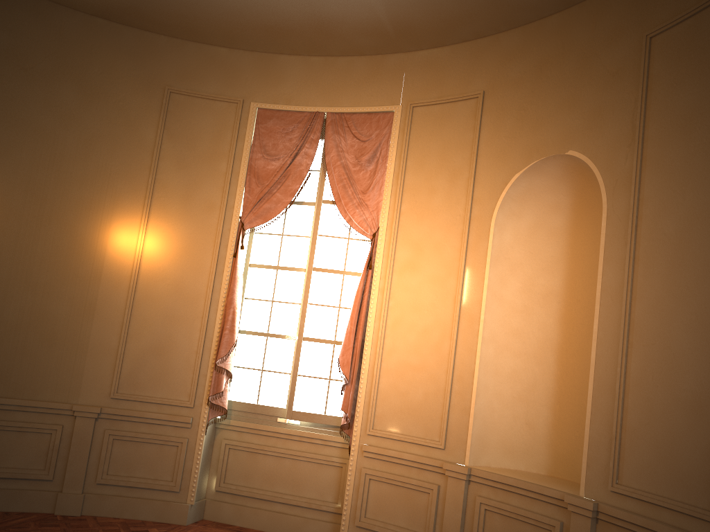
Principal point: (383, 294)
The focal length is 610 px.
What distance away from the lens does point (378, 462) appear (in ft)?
15.9

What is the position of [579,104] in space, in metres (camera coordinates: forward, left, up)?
(4.25, -1.36, 1.32)

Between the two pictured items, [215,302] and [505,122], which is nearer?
[505,122]

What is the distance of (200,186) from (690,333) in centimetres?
416

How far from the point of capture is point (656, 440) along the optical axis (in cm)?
332

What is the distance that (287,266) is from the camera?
563 cm

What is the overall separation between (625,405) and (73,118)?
16.2 ft

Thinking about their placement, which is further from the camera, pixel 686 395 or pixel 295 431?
pixel 295 431

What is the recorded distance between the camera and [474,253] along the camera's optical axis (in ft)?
15.4

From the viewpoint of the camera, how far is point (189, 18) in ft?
17.3

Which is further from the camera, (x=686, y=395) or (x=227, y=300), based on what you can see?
(x=227, y=300)

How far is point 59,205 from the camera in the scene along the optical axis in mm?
5236

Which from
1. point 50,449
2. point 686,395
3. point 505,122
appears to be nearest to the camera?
point 686,395

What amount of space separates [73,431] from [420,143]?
12.4ft

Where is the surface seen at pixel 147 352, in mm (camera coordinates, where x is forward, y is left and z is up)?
(5329, 2046, -502)

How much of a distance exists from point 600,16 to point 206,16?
319 cm

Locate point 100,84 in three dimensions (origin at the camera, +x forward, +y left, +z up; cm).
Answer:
(543, 249, 186)

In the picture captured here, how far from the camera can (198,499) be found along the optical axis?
17.6 ft

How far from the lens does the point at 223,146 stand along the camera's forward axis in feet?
18.4

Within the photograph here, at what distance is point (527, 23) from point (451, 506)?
3677 millimetres

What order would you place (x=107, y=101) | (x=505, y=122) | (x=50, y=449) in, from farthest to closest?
(x=107, y=101) > (x=50, y=449) > (x=505, y=122)

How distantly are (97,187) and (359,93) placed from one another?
8.00 ft

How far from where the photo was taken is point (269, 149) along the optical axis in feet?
18.3
